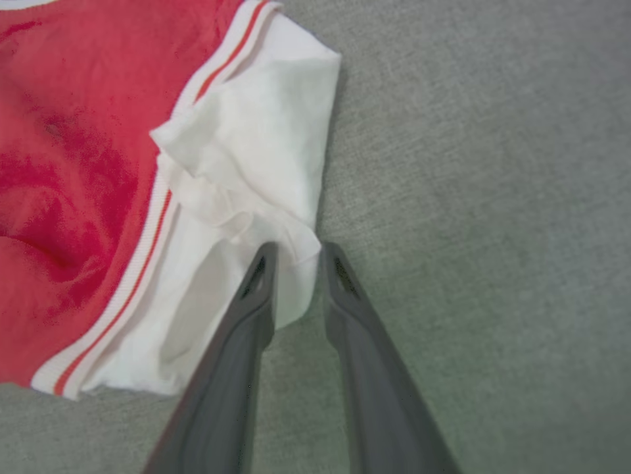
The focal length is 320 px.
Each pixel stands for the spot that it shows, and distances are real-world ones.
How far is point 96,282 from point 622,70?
203mm

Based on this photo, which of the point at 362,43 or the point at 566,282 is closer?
the point at 566,282

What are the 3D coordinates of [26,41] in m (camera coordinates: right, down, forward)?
(-0.140, -0.095, 0.139)

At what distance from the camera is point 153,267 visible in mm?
108

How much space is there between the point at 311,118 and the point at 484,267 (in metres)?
0.077

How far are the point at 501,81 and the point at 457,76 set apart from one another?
0.015 meters

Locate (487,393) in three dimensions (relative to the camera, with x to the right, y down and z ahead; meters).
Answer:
(0.056, 0.051, 0.106)

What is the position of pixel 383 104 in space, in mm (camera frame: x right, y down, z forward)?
(25, -50, 122)

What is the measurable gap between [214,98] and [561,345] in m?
0.139

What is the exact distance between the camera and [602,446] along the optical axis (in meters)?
0.100

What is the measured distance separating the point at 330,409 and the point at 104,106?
15.0cm

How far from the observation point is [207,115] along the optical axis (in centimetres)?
10.5

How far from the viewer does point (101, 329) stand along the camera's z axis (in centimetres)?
10.3

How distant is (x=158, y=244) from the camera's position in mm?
110

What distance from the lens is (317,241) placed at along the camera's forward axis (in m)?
0.112

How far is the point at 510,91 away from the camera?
11.6 cm

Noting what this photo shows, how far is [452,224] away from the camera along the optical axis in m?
0.113

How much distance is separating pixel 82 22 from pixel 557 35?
198 millimetres

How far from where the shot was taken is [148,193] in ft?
0.376
